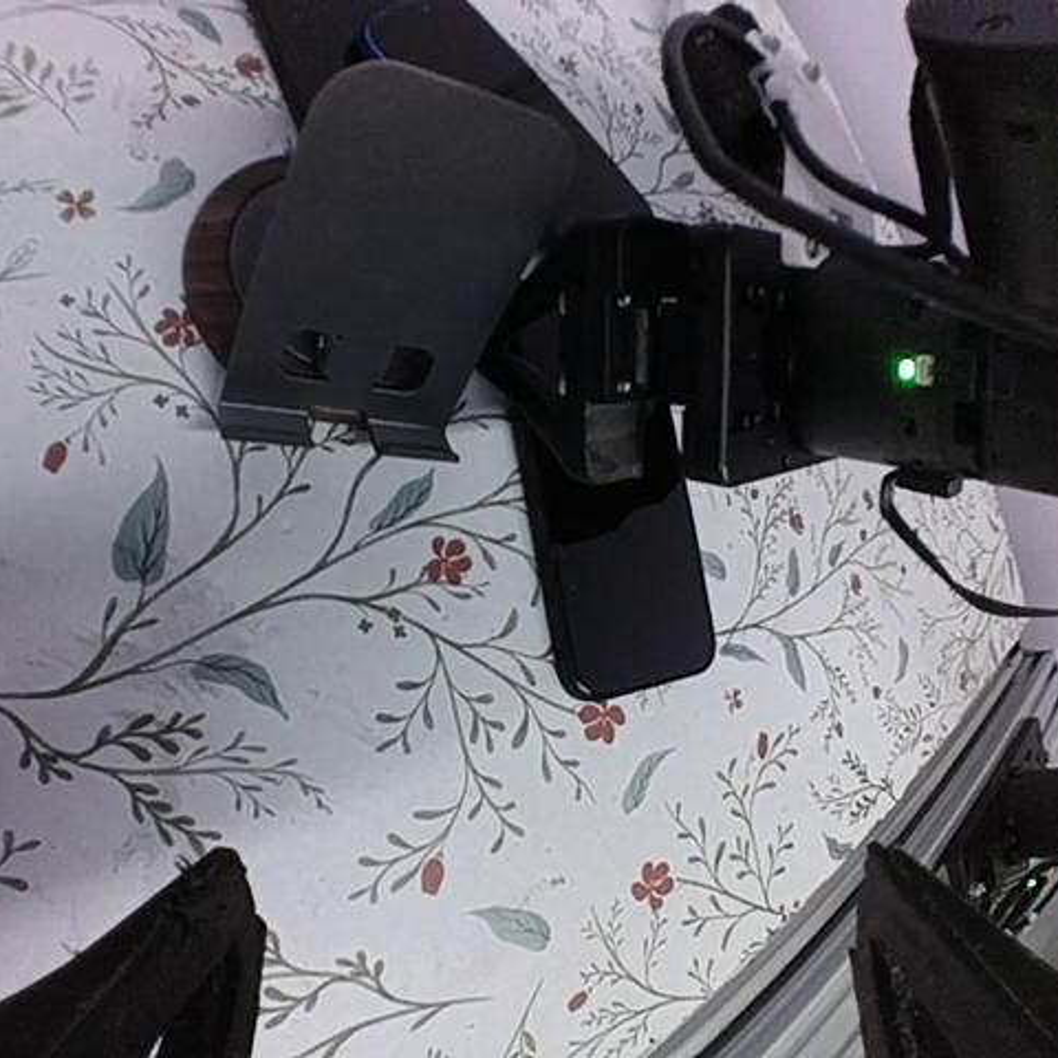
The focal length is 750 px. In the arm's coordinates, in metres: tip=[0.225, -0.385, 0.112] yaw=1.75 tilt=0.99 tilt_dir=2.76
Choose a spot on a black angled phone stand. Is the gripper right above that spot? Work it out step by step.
Black angled phone stand: pixel (364, 270)
Spot straight below the gripper: (295, 832)
Gap right in the picture ≈ -0.014 m, after correcting for the viewing angle (in raw pixels, the point is right of the landing spot)
Gap up in the picture ≈ 0.132 m
Picture right, in the arm's axes = (cos(yaw), sin(yaw)) = (cos(1.75), sin(1.75)) = (-0.178, 0.984)
Picture up, in the arm's axes = (-sin(yaw), cos(yaw)) = (-0.984, -0.178)
Move = gap right × picture right + gap up × picture up = -0.014 × (-0.178, 0.984) + 0.132 × (-0.984, -0.178) = (-0.127, -0.037) m
Target = tip + move = (0.225, -0.385) + (-0.127, -0.037) = (0.098, -0.422) m
Distance to move = √((-0.127)² + (-0.037)²) = 0.132 m
Lined up (within 0.02 m)? 0.132 ≥ 0.02, so no
